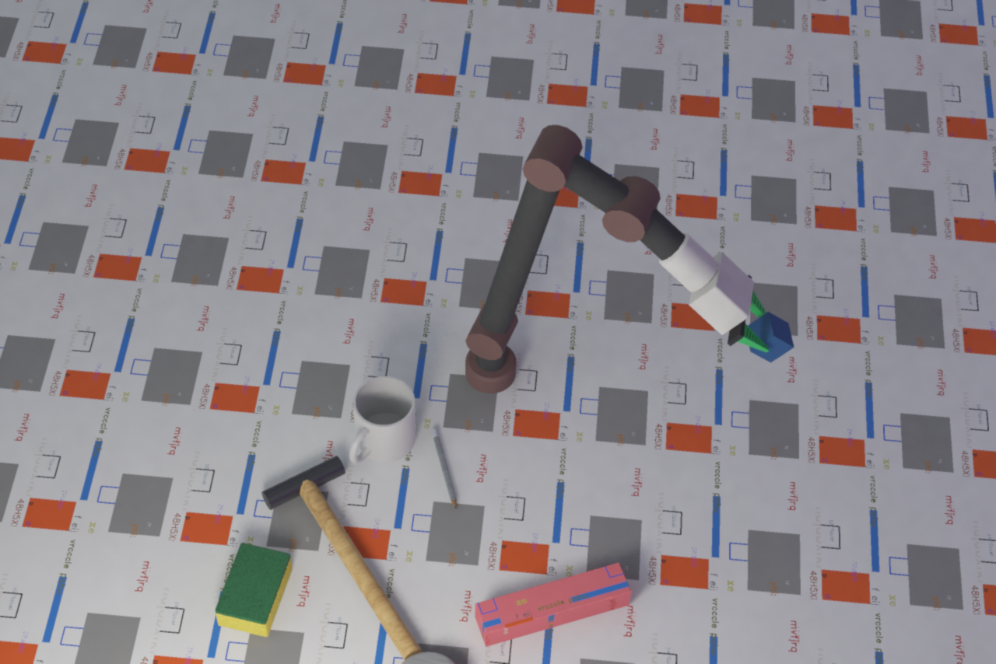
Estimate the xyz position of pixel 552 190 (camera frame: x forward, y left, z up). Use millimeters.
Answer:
(2110, -63, 166)

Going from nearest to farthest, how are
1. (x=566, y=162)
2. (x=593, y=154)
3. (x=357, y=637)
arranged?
(x=566, y=162), (x=357, y=637), (x=593, y=154)

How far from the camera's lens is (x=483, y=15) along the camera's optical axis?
2.93m

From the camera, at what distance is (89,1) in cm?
292.8

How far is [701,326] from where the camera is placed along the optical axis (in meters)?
2.56

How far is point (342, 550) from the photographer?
2.31 metres

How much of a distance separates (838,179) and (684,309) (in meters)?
0.35

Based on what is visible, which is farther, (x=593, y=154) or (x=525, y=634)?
(x=593, y=154)

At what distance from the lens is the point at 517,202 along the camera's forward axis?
269.4cm

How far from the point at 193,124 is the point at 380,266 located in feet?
1.32

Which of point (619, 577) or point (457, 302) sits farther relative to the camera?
point (457, 302)

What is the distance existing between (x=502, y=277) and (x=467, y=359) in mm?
218

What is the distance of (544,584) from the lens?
2271 mm

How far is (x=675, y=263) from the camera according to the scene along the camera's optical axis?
7.034 feet

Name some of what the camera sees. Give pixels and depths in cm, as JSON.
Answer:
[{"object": "hammer", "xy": [343, 545], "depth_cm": 231.1}, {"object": "pencil", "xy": [444, 467], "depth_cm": 240.5}]

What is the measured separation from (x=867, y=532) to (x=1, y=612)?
111.6 centimetres

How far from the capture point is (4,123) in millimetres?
2765

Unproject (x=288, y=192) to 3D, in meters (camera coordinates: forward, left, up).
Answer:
(2.695, 0.312, 0.208)
